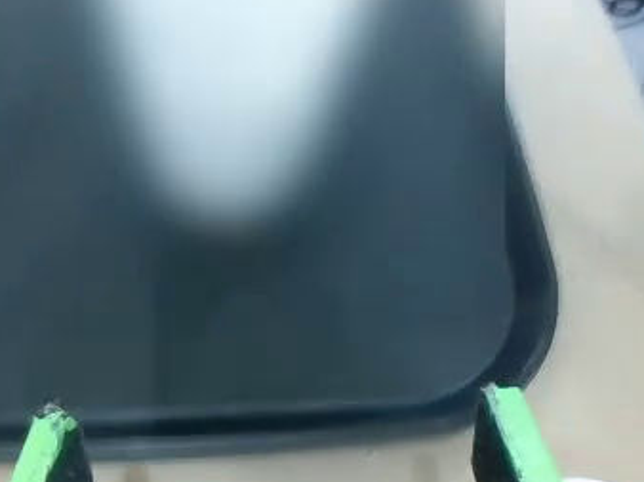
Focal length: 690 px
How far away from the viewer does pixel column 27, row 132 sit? 25.6 centimeters
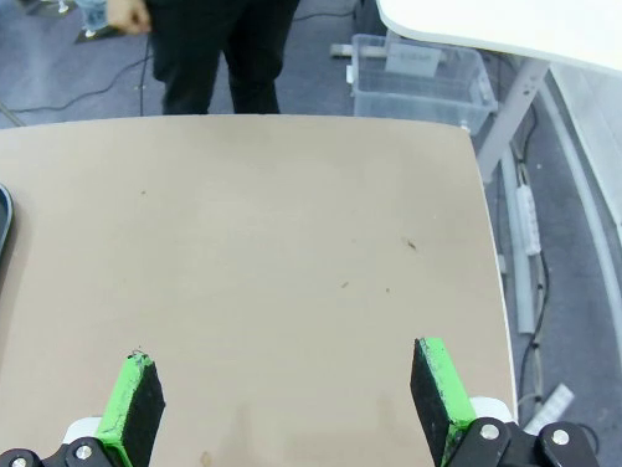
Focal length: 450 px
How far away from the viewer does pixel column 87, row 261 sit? 34.5 centimeters
